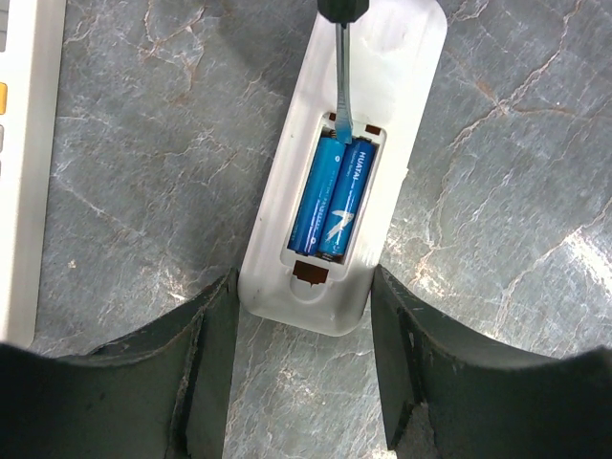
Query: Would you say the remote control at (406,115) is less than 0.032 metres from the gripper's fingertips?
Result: No
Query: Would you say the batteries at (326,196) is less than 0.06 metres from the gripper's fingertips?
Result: Yes
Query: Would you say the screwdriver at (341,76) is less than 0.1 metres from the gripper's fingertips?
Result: Yes
